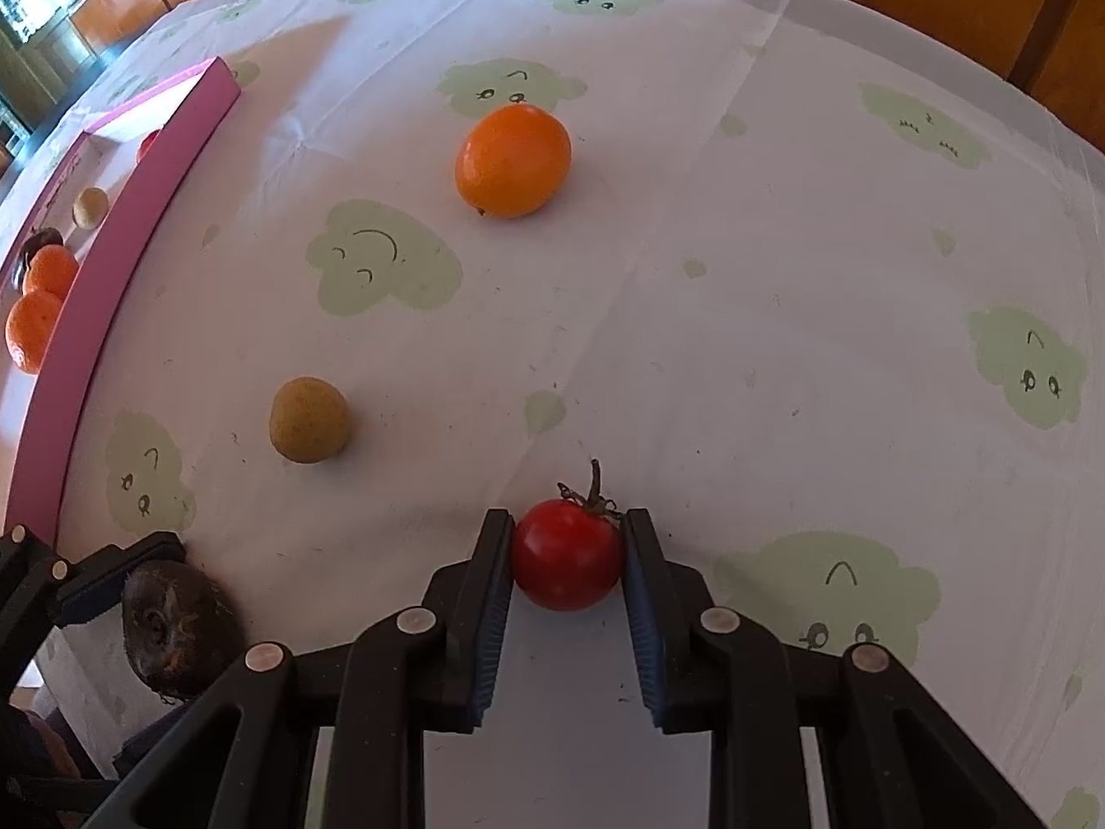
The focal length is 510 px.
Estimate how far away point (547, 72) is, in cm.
19.2
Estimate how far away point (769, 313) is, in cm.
14.2
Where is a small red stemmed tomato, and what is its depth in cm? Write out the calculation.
Pixel: (565, 541)
Edge pixels: (540, 503), (612, 586)
Span in pixels = √((612 - 540)² + (586 - 503)²) = 110 px
True span ≈ 2.5 cm
Depth = focal length · true span / span in pixels = 510 · 2.5 / 110 = 11.6 cm
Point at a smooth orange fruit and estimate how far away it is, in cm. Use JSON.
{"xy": [515, 158], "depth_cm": 14.2}
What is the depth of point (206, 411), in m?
0.15
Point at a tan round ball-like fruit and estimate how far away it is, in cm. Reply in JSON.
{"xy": [309, 414], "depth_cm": 12.3}
